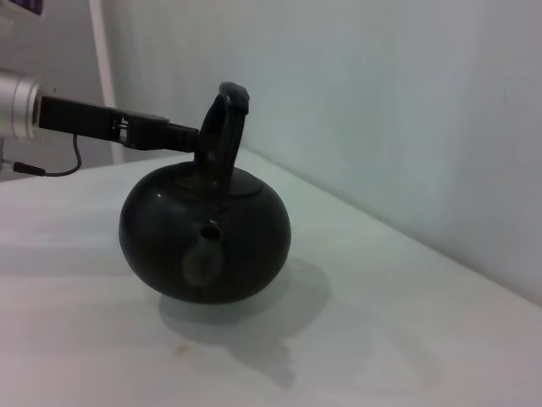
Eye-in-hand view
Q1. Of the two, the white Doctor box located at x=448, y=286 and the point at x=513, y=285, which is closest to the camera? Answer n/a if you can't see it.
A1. n/a

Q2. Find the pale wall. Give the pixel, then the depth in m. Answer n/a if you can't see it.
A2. x=381, y=102, 0.53 m

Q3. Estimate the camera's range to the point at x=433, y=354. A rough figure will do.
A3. 0.37 m

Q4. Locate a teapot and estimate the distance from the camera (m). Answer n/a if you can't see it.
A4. x=203, y=237, 0.32 m

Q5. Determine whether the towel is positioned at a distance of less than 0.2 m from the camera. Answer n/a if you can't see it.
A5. n/a

